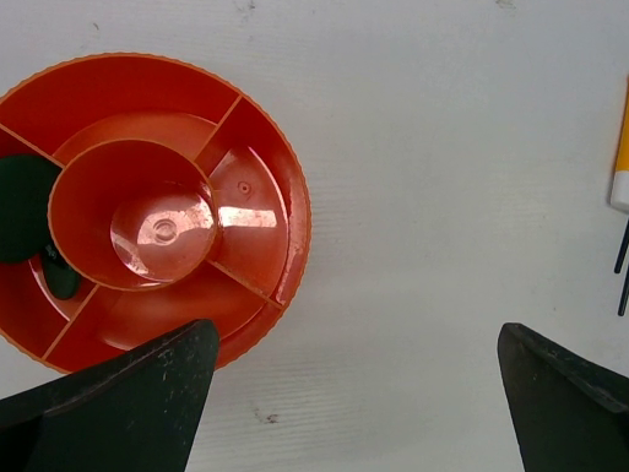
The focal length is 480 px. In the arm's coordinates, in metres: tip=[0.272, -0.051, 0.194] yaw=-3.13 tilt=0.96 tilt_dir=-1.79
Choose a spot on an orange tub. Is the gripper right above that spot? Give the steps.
Orange tub: pixel (296, 220)
Going straight down, the gripper lands at: (283, 310)
Error right in the picture ≈ -0.005 m, ignoring height (the point only appears right of the landing spot because of the viewpoint)
Error up in the picture ≈ 0.048 m
Picture right, in the arm's axes = (cos(yaw), sin(yaw)) = (cos(-3.13), sin(-3.13)) = (-1.000, -0.012)
Picture up, in the arm's axes = (-sin(yaw), cos(yaw)) = (0.012, -1.000)
Move = error right × picture right + error up × picture up = -0.005 × (-1.000, -0.012) + 0.048 × (0.012, -1.000) = (0.006, -0.048) m
New position = tip + move = (0.272, -0.051) + (0.006, -0.048) = (0.278, -0.099) m
Distance to move = √(0.006² + (-0.048)²) = 0.048 m
Lined up (within 0.02 m)? 0.048 ≥ 0.02, so no
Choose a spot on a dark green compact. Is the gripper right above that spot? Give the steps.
Dark green compact: pixel (15, 209)
Going straight down, the gripper lands at: (283, 310)
Error right in the picture ≈ -0.127 m
Error up in the picture ≈ 0.047 m
Picture right, in the arm's axes = (cos(yaw), sin(yaw)) = (cos(-3.13), sin(-3.13)) = (-1.000, -0.012)
Picture up, in the arm's axes = (-sin(yaw), cos(yaw)) = (0.012, -1.000)
Move = error right × picture right + error up × picture up = -0.127 × (-1.000, -0.012) + 0.047 × (0.012, -1.000) = (0.128, -0.045) m
New position = tip + move = (0.272, -0.051) + (0.128, -0.045) = (0.400, -0.096) m
Distance to move = √(0.128² + (-0.045)²) = 0.136 m
Lined up (within 0.02 m)? 0.136 ≥ 0.02, so no
